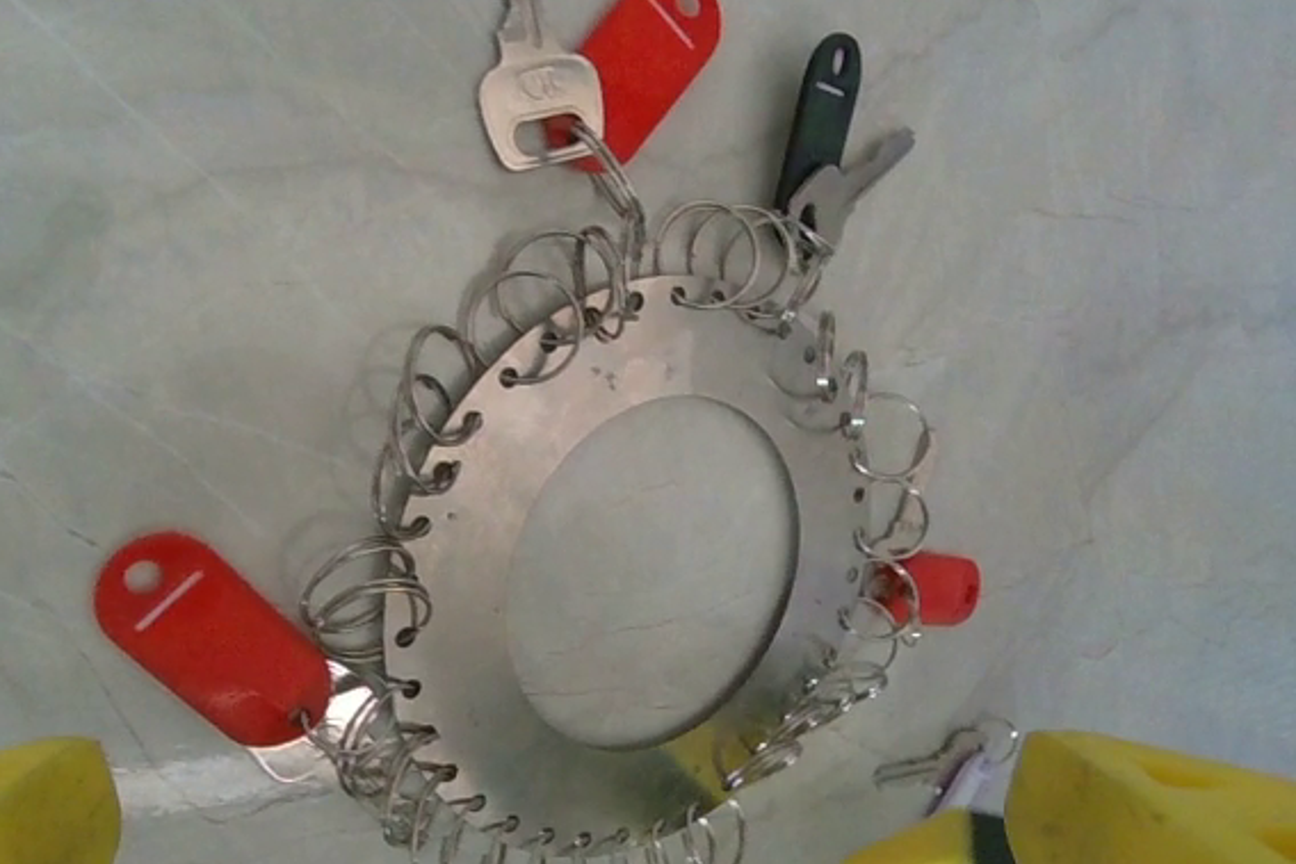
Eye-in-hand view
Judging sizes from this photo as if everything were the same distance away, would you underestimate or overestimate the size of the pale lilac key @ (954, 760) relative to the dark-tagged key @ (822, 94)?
Underestimate.
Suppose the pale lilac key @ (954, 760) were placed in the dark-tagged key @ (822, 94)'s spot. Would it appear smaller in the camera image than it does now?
No.
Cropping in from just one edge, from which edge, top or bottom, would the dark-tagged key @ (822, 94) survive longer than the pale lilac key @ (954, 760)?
Bottom.
